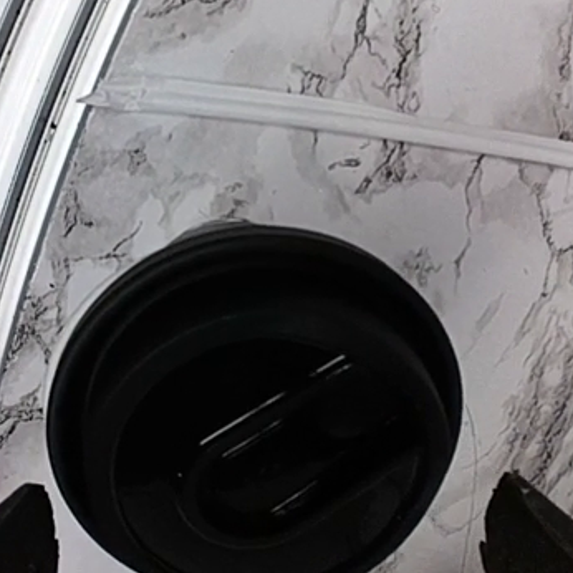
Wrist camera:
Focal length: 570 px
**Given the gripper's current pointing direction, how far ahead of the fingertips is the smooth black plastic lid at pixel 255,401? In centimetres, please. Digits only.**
1.5

